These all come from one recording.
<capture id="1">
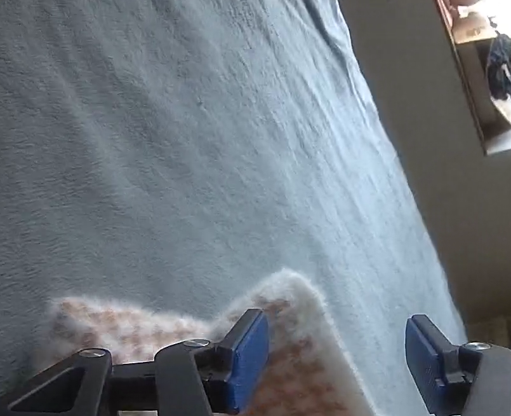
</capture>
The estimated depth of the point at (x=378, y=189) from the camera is sixty-five centimetres.
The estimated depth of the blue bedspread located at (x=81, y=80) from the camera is twenty-three centimetres.
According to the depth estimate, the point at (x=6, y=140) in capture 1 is nineteen centimetres from the camera.
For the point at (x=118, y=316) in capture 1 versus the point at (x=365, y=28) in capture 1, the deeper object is the point at (x=365, y=28) in capture 1.
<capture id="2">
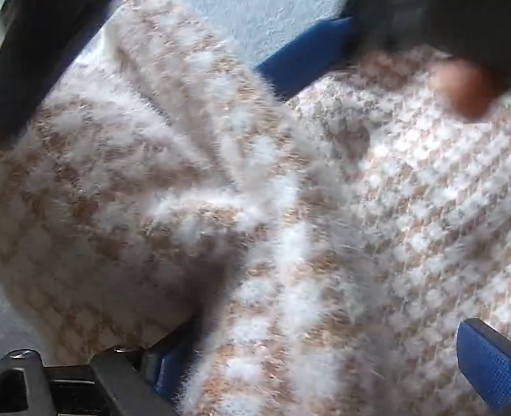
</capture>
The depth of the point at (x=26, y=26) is eight centimetres.
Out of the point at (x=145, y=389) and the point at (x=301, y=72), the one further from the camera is the point at (x=301, y=72).
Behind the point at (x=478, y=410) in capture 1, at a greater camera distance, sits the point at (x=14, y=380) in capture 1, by nine centimetres.
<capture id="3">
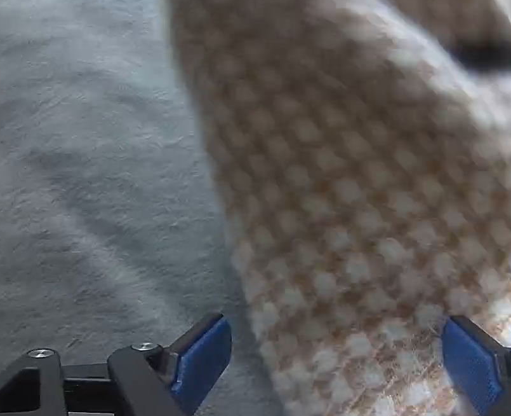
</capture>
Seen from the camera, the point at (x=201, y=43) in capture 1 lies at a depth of thirty-four centimetres.
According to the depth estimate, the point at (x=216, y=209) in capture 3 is twenty-three centimetres from the camera.
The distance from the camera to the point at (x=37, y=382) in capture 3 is nine centimetres.
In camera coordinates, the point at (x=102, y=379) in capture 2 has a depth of nine centimetres.
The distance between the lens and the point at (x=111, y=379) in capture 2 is nine centimetres.
